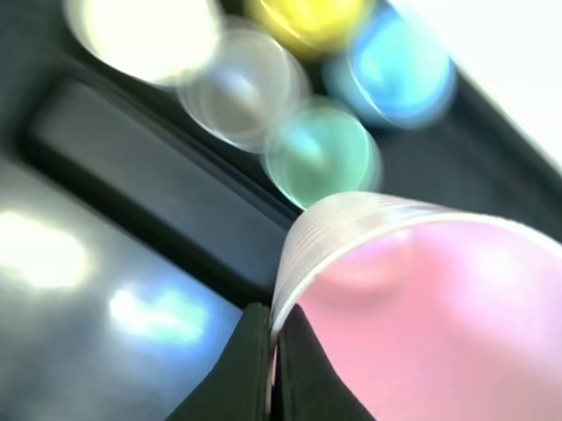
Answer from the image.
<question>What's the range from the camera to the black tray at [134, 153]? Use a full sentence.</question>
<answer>Looking through the camera, the black tray at [134, 153] is about 13 in away.</answer>
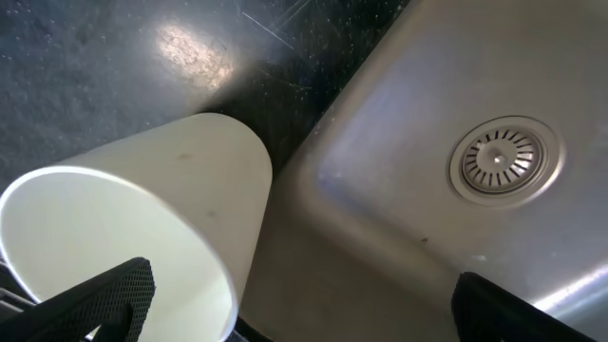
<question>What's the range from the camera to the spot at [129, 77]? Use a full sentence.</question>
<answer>Looking through the camera, the spot at [129, 77] is about 6 in away.</answer>
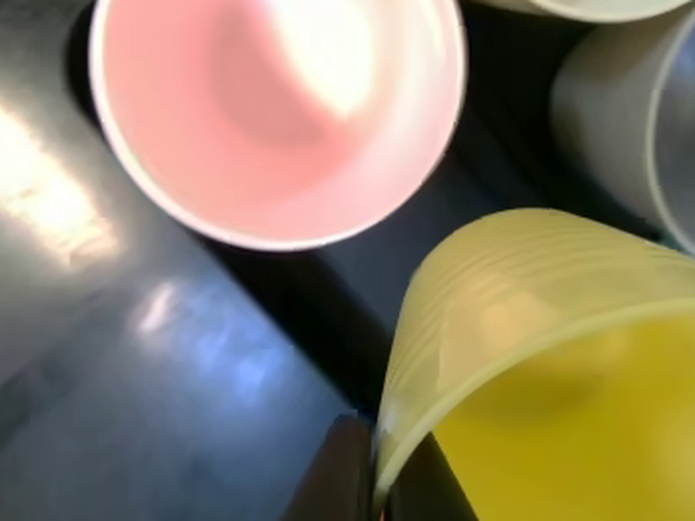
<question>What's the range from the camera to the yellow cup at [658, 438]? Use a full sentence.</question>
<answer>Looking through the camera, the yellow cup at [658, 438] is about 5 in away.</answer>
